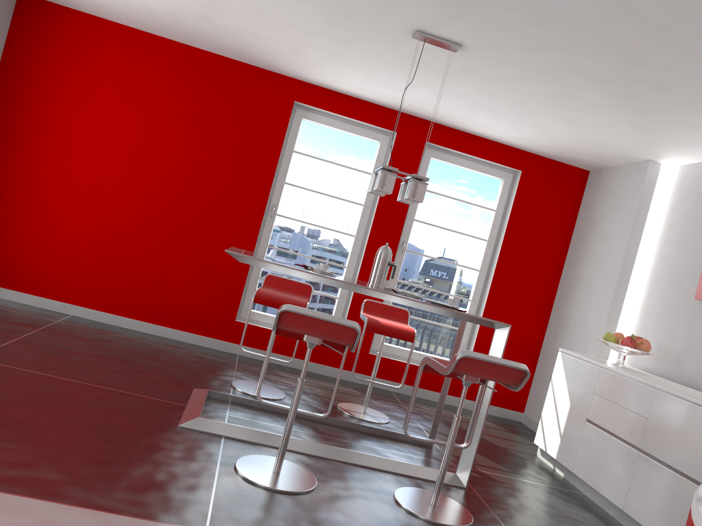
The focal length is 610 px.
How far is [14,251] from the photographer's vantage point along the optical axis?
5.30 m

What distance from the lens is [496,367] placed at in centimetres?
294

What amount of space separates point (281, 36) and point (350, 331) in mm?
2703

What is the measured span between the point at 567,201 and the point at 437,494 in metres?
3.84

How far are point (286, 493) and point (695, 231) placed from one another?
3720 mm

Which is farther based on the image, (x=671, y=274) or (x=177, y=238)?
(x=177, y=238)

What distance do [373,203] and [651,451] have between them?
326 cm

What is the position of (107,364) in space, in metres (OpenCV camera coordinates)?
(-1.66, 0.69, 4.16)

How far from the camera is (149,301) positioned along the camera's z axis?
5496 millimetres

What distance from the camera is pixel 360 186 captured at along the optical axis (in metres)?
5.86

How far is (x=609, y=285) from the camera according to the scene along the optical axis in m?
5.22

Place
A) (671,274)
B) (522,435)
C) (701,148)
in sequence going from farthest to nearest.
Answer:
1. (522,435)
2. (671,274)
3. (701,148)

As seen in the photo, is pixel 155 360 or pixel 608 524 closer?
pixel 608 524

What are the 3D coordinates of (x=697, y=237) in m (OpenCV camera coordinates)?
(2.64, -0.20, 4.64)

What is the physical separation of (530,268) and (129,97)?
161 inches

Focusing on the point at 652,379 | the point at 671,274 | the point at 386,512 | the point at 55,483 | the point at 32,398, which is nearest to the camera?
the point at 55,483

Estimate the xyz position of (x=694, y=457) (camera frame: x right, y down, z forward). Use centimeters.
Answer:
(183, 103, 323)

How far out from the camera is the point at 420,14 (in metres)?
3.52

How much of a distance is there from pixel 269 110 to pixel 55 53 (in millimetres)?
1896

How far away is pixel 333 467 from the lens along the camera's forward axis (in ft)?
10.9

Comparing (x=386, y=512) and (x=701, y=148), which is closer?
(x=386, y=512)

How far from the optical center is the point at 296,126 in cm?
573

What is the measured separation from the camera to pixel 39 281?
535cm
